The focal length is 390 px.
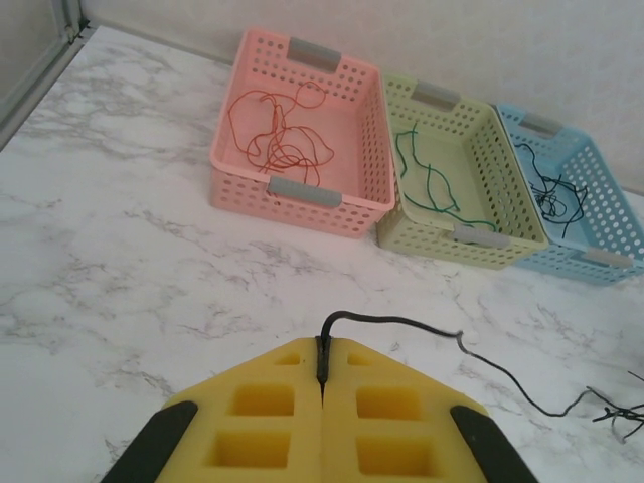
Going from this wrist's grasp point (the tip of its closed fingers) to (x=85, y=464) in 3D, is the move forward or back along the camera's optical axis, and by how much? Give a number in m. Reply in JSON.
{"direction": "forward", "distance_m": 0.205}

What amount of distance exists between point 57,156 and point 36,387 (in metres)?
0.26

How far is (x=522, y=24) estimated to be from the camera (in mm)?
584

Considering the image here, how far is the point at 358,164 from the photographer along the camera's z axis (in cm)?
57.9

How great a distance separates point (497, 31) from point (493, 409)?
53.9 centimetres

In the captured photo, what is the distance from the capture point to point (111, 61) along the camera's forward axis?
553 mm

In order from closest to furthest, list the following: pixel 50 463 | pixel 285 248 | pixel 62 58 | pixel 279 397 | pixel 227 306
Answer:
pixel 279 397 < pixel 50 463 < pixel 227 306 < pixel 285 248 < pixel 62 58

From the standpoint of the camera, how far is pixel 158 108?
531 mm

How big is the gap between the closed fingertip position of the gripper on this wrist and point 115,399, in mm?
310

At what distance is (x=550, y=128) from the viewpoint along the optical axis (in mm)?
697

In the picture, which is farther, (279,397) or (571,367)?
(571,367)

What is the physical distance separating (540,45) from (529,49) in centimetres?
1.6

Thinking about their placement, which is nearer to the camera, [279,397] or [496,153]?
[279,397]

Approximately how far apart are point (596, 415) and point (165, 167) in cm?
60.7

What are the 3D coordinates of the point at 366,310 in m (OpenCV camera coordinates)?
(0.054, 0.081, 0.455)

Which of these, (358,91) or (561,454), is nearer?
(561,454)

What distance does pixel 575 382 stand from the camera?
0.49 metres

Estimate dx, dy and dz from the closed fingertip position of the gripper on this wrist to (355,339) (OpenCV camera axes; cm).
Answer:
(3.8, 7.8, 33.5)

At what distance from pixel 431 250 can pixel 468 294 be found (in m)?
0.08

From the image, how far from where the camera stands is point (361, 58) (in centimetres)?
64.5

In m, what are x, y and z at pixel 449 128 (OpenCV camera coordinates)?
(0.223, -0.194, 0.675)

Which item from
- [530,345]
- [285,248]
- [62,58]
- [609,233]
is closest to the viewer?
[285,248]

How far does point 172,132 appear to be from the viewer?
1.687ft

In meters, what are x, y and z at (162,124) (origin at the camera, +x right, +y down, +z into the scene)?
(-0.209, -0.154, 0.516)

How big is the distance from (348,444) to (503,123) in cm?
68.0

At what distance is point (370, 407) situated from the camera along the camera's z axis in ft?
0.24

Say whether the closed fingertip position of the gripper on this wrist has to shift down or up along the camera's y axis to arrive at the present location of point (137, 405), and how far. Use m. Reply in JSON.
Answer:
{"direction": "down", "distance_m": 0.110}
